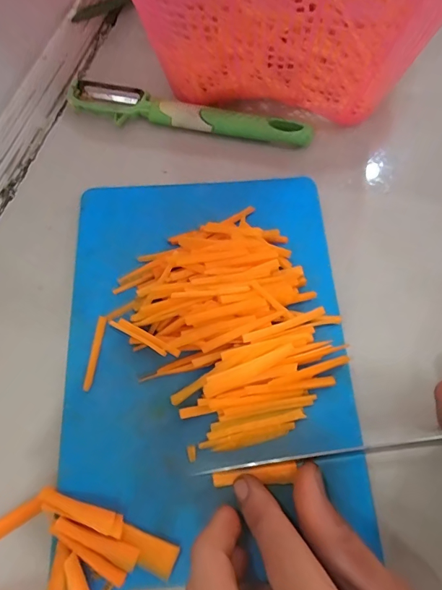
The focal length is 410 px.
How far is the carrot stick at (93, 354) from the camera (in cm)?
21.5
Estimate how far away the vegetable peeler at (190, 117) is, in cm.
27.9
